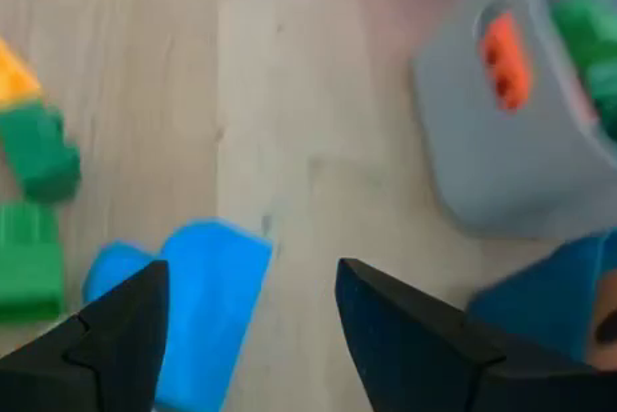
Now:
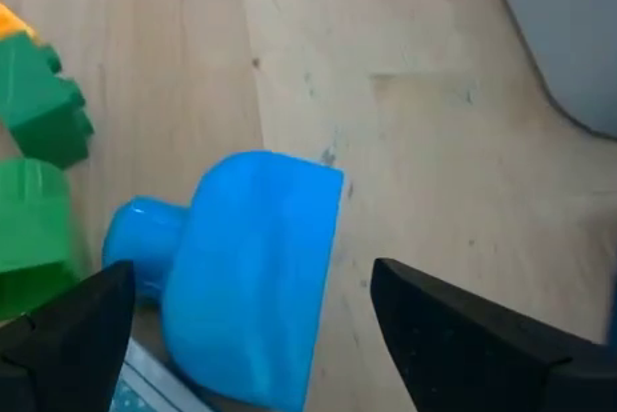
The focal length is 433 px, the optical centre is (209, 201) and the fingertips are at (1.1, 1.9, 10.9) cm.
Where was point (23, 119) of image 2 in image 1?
[32, 174]
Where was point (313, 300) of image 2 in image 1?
[237, 338]
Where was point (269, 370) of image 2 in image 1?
[196, 386]
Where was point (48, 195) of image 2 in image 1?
[44, 240]
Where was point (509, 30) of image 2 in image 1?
[414, 132]
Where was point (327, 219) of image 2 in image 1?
[254, 280]
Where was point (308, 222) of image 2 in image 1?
[243, 286]
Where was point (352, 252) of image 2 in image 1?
[271, 304]
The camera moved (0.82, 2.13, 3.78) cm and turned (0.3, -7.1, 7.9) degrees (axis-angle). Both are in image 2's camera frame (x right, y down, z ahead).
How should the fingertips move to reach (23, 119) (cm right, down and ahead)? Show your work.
In image 1: (32, 174)
Lens distortion: small
With the camera's turn undone = (32, 174) rotated by (-0.3, 7.1, -7.9) degrees = (90, 197)
Shift in y = 197 − 119 = 78 px
Pixels from centre = 197 − 201 = -4 px
Depth = (focal length × move down − pixels from centre × move ahead) / shift = (433 × 2.13 − (-4) × 3.78) / 78 = (922.29 − (-15.12)) / 78 = 937.41 / 78 = 12.0 cm
Right of the camera = (x − centre x) × depth / focal length = (23 − 209) × 12.0 / 433 = -5.2 cm
Down from the camera = (y − centre y) × depth / focal length = (119 − 201) × 12.0 / 433 = -2.3 cm
Offset = (right, down, depth) − fingertips = (-5.2, -2.3, 12.0) − (1.1, 1.9, 10.9) = (-6.3, -4.2, 1.1) cm
Between the fingers? no
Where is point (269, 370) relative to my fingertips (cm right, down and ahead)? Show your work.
In image 1: (196, 386)
Lens distortion: small, but the shift is too small to rely on once the turn is undone
Depth by eye ≈ 9.5 cm
Right of the camera = (x − centre x) × depth / focal length = (269 − 209) × 9.5 / 433 = 1.3 cm
Down from the camera = (y − centre y) × depth / focal length = (370 − 201) × 9.5 / 433 = 3.7 cm
Offset = (right, down, depth) − fingertips = (1.3, 3.7, 9.5) − (1.1, 1.9, 10.9) = (0.2, 1.8, -1.4) cm
Between the fingers? maybe
